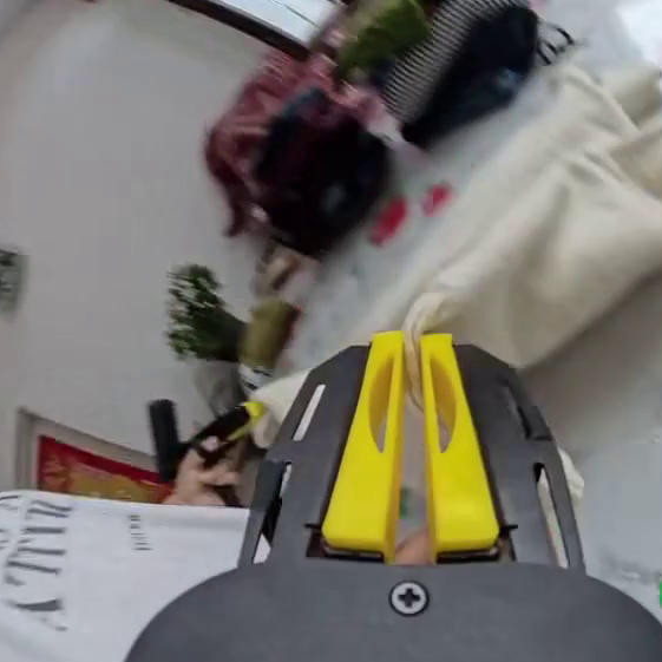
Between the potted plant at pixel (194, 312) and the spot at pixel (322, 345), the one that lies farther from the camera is the potted plant at pixel (194, 312).
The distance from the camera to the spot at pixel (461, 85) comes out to 0.618 m.
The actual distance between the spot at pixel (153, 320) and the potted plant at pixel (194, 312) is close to 0.545 m.
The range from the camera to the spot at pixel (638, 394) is 0.202 m.
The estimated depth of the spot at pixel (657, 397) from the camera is 0.185 m.
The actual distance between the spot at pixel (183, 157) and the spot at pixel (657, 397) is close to 2.464 m.
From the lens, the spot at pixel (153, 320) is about 1.957 m away.
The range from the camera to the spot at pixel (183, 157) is 1.935 m.
